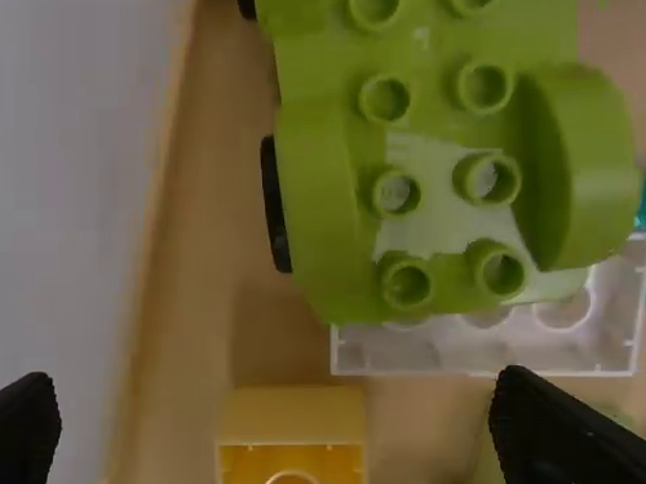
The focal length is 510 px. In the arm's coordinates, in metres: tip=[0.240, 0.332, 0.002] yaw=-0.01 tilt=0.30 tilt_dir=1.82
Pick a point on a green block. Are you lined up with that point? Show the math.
Green block: at (459, 174)
Spot straight below the gripper: (286, 327)
Gap right in the picture ~ 0.035 m
Gap up in the picture ~ 0.041 m
Picture right, in the arm's axes = (cos(yaw), sin(yaw)) = (cos(-0.01), sin(-0.01)) = (1.000, -0.010)
Picture up, in the arm's axes = (-sin(yaw), cos(yaw)) = (0.010, 1.000)
Move = gap right * picture right + gap up * picture up = 0.035 * (1.000, -0.010) + 0.041 * (0.010, 1.000) = (0.035, 0.041) m
Target = tip + move = (0.240, 0.332) + (0.035, 0.041) = (0.275, 0.373) m
Distance to move = sqrt(0.035**2 + 0.041**2) = 0.054 m
Lined up (within 0.02 m)? 0.054 >= 0.02, so no
